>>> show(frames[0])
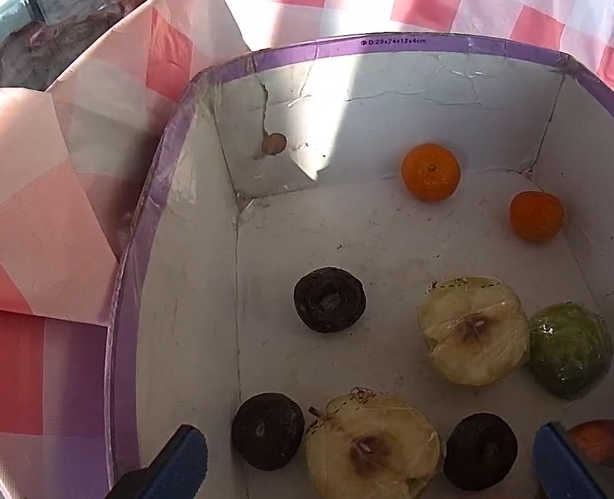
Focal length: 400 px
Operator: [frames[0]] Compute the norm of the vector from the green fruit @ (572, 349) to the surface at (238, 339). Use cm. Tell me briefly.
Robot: Roughly 19.6cm in a straight line.
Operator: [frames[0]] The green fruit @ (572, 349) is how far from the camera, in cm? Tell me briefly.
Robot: Its depth is about 17.6cm.
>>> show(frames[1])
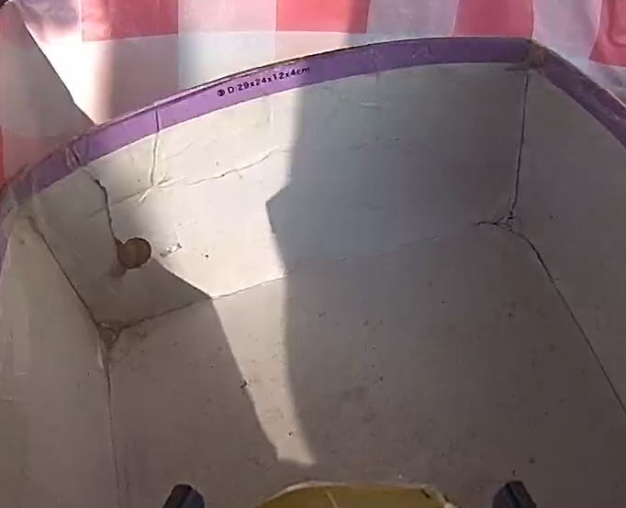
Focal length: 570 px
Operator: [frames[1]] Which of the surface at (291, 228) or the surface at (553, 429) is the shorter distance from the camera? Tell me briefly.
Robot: The surface at (553, 429) is closer.
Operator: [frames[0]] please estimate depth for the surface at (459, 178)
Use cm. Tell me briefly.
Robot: About 26.9cm.
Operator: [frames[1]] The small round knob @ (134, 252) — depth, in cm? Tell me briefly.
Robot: Looks like 27.2cm.
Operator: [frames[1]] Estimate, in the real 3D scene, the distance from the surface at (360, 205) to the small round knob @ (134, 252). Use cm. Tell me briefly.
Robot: 11.5cm
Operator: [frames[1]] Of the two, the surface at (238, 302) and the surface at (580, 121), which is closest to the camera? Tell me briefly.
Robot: Closer: the surface at (580, 121)
